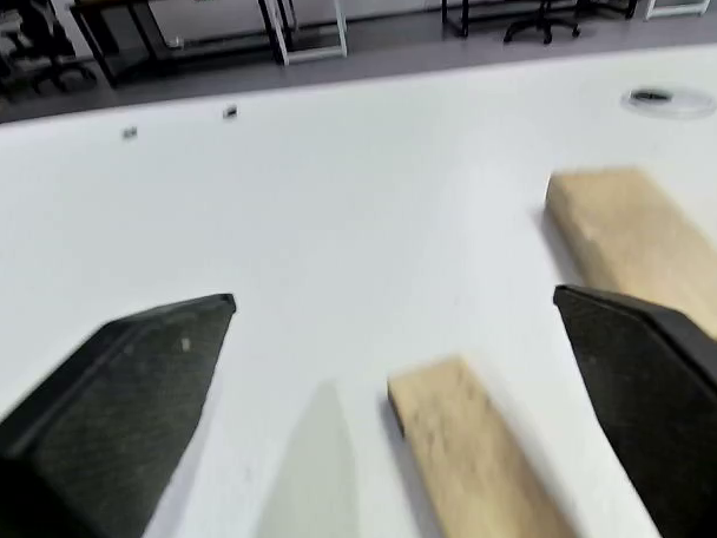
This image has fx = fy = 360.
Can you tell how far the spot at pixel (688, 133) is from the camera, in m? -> Looking through the camera, the spot at pixel (688, 133) is about 0.257 m away.
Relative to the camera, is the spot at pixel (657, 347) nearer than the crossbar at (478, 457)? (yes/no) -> yes
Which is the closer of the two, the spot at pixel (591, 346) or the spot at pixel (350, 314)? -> Of the two, the spot at pixel (591, 346) and the spot at pixel (350, 314), the one nearest the camera is the spot at pixel (591, 346).
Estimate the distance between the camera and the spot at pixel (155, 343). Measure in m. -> By my estimate, the spot at pixel (155, 343) is 0.066 m from the camera.
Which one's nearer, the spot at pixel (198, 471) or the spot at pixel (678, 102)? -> Of the spot at pixel (198, 471) and the spot at pixel (678, 102), the shallower in depth is the spot at pixel (198, 471).
